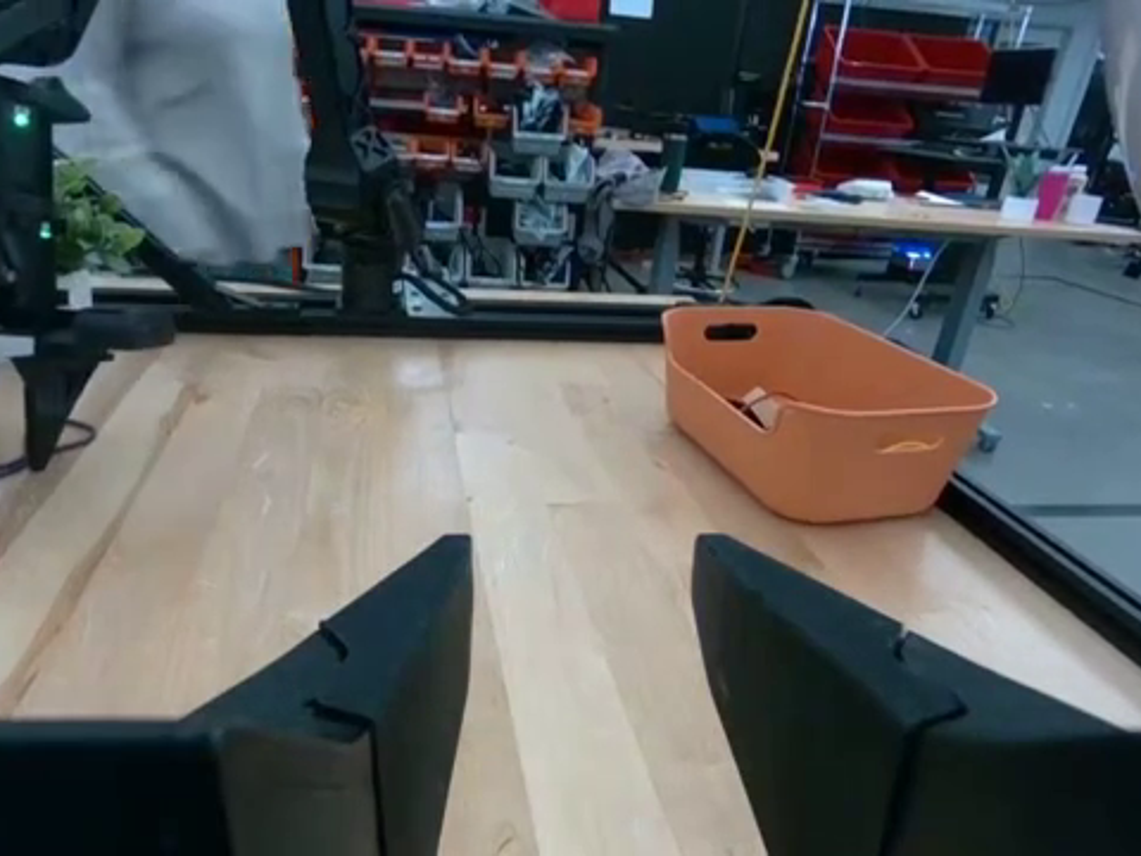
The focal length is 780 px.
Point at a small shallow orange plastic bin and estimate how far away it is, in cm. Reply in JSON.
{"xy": [873, 417], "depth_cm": 41.3}
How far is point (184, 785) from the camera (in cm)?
3.6
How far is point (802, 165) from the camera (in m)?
4.524
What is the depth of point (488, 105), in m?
2.146
